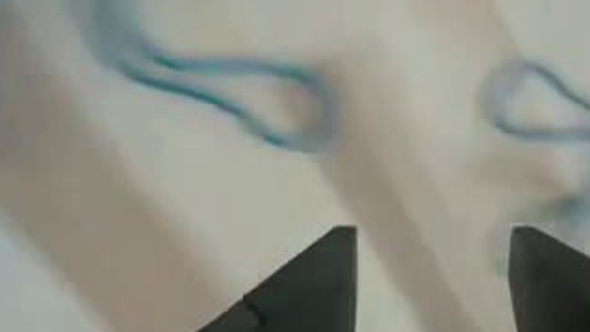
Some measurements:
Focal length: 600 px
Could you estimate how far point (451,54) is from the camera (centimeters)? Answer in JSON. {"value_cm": 21.5}
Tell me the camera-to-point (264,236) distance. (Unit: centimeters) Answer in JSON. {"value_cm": 22.2}
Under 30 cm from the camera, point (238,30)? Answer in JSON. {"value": true}
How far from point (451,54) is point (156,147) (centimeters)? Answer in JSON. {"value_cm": 10.8}
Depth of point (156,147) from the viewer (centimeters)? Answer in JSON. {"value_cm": 20.1}
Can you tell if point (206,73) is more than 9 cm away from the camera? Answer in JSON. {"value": true}
